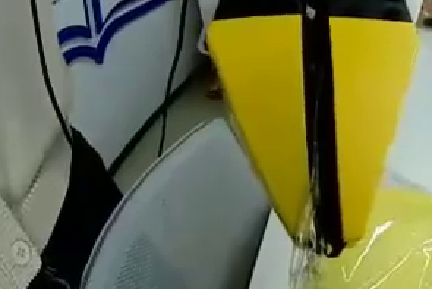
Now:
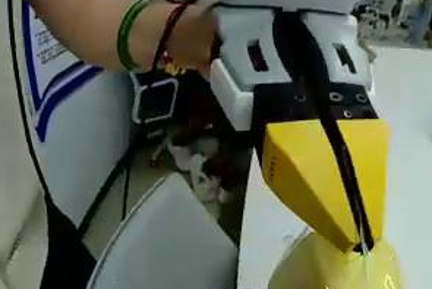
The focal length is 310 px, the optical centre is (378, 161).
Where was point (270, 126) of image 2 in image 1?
moved
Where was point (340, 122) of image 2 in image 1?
moved
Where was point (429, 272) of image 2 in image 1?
out of view
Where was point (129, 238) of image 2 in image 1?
[157, 182]
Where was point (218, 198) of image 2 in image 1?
hidden
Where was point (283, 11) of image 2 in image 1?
moved
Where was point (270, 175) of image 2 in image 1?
moved
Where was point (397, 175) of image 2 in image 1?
out of view
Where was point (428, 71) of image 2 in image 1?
out of view
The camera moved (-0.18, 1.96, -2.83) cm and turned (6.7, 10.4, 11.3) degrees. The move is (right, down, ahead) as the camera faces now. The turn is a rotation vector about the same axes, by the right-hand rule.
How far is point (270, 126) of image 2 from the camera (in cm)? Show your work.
Match in image 1: it moved, so can't triangulate
Depth by eye ≈ 10.6 cm
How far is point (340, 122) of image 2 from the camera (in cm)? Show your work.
Match in image 1: it moved, so can't triangulate
Depth by eye ≈ 12.0 cm
